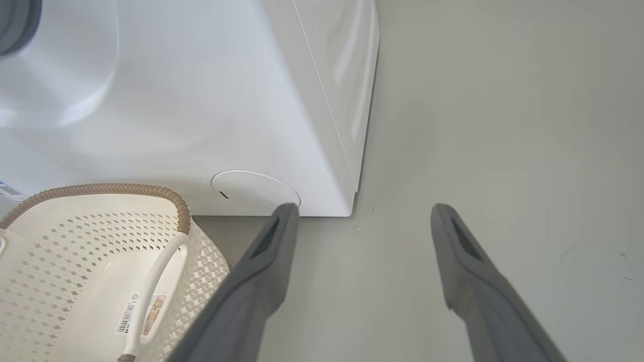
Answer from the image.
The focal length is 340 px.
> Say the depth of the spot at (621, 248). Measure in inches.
approximately 12.9 inches
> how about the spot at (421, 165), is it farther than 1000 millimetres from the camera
no
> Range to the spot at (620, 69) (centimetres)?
approximately 44.8 centimetres
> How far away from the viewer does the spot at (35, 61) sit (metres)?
approximately 0.303 metres
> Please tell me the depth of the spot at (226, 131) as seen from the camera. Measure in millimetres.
approximately 313 millimetres
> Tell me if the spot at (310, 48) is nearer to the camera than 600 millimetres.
yes
